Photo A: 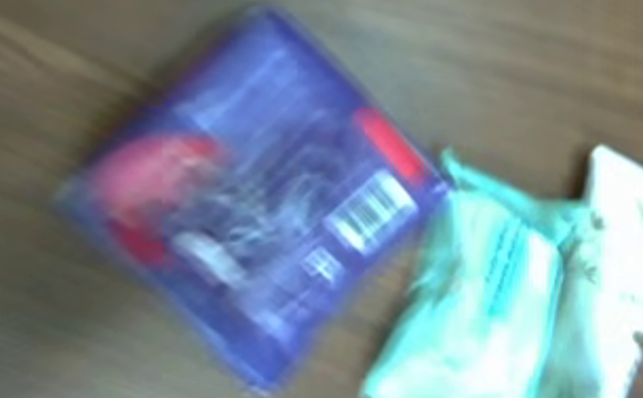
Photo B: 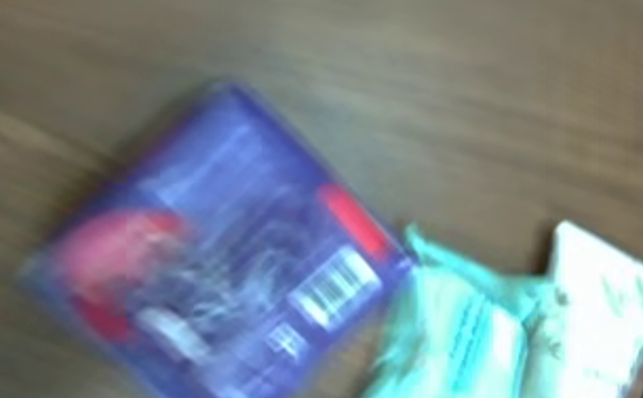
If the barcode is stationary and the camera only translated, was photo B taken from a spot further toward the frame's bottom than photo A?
no
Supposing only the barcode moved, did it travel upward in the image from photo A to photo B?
no
